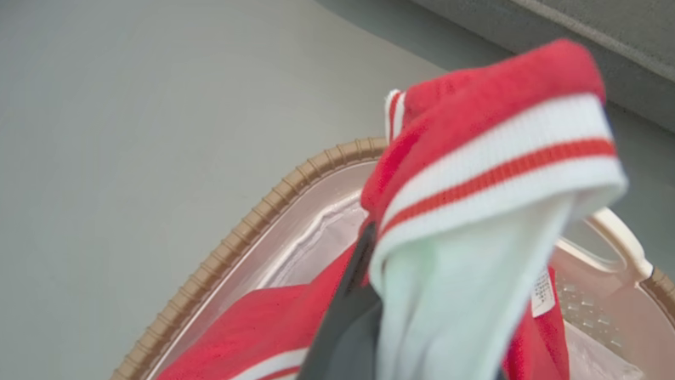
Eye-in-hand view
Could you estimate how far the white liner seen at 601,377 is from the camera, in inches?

Its depth is about 7.8 inches.

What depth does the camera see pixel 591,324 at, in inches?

8.0 inches from the camera.

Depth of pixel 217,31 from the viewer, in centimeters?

That's 40.5 centimeters.

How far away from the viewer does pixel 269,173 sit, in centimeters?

Somewhere near 35.2 centimeters.

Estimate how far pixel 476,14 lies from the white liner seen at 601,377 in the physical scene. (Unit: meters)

~0.293 meters

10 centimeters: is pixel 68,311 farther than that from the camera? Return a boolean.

True

